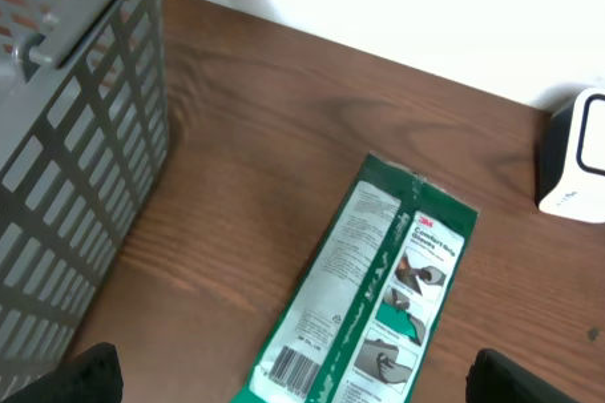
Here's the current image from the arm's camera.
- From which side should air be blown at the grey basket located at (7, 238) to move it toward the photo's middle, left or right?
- Left.
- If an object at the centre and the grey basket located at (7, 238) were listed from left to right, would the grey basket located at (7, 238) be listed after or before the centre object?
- Before.
